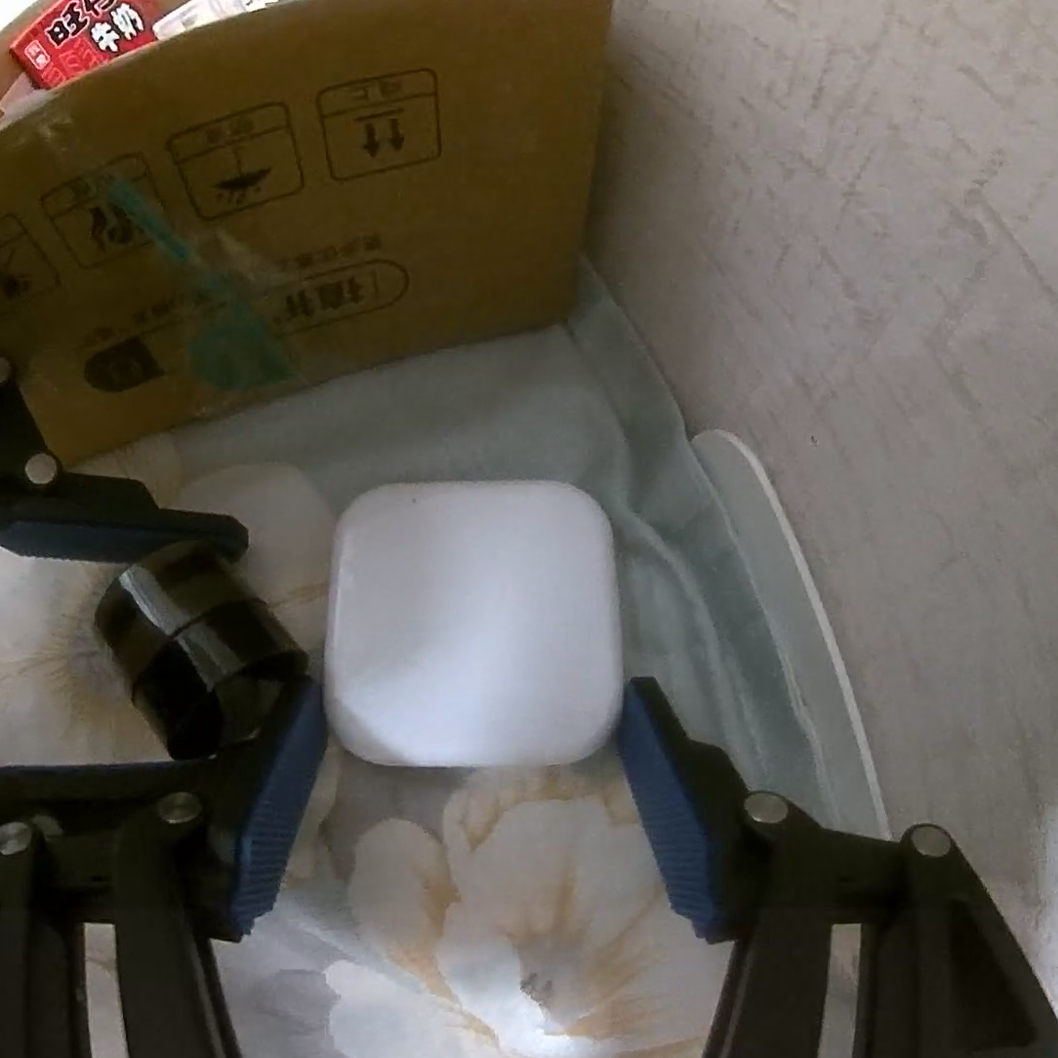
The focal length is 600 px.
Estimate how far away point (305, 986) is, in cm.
10.0
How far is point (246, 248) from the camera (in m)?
0.115
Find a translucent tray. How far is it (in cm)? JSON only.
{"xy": [773, 560], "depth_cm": 11.3}
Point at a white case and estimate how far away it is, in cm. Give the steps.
Location: (470, 624)
Edges: (327, 627), (620, 622)
Size in the image = sqrt((620 - 327)^2 + (627 - 622)^2) = 293 px
Physical size: about 5.9 cm
Distance from the camera = focal length * physical size / size in the image = 600 * 5.9 / 293 = 12.1 cm
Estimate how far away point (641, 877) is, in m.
0.109
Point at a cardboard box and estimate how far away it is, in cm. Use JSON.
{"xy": [272, 191], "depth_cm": 10.5}
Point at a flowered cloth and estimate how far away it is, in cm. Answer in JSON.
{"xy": [515, 925], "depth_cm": 10.5}
